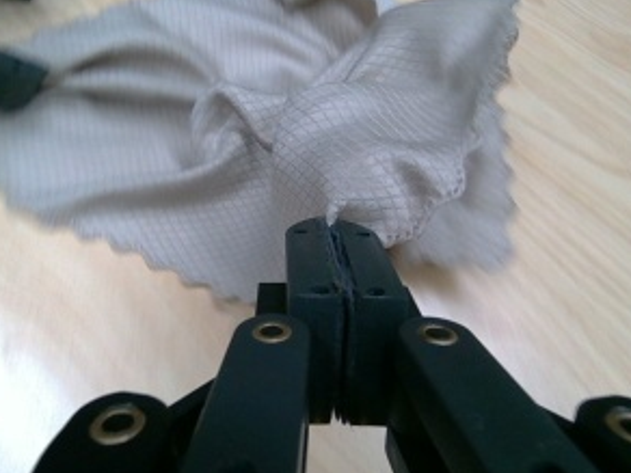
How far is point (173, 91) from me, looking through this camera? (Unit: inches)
I'd estimate 7.3 inches.

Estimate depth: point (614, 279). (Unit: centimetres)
About 18.6 centimetres.

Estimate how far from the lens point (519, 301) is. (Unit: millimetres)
Roughly 176 millimetres from the viewpoint.

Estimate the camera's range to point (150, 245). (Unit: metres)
Point (150, 245) sits about 0.161 metres away.

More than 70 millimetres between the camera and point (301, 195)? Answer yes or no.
Yes.

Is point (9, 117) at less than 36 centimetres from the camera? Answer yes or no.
Yes.

